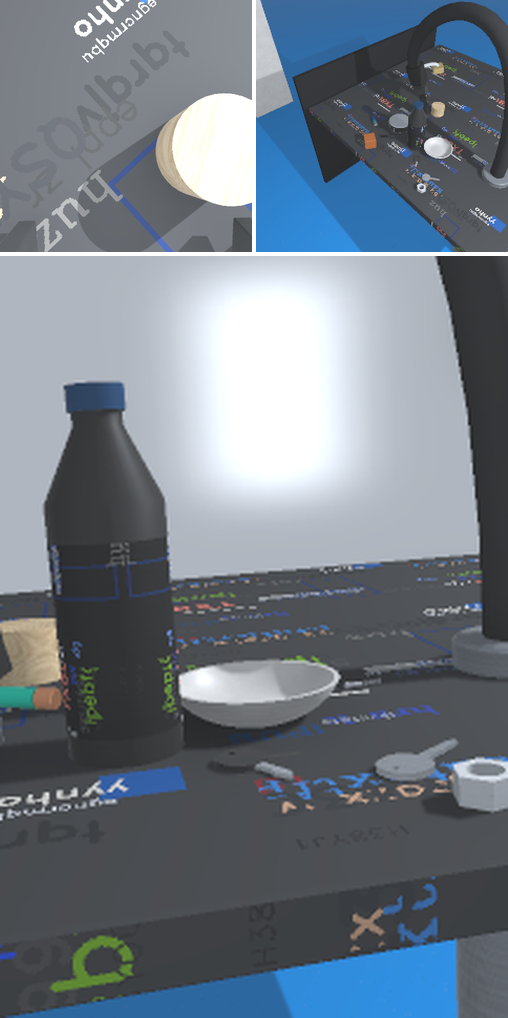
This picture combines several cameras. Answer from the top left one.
What's the distance between point (0, 233) and the cylinder at pixel (220, 150), in millimetres? No need to be exact.
131
I'd like the distance from the camera to the cylinder at pixel (220, 150). [millimetres] No need to be exact.
129
Is the gap between the camera and point (230, 27) smaller than 370 mm?
Yes.
Camera-to-point (198, 109) range, in millimetres? No need to be exact.
132
What is the direct line distance between point (210, 244) and point (230, 27), in millimetres? No need to be exact.
141
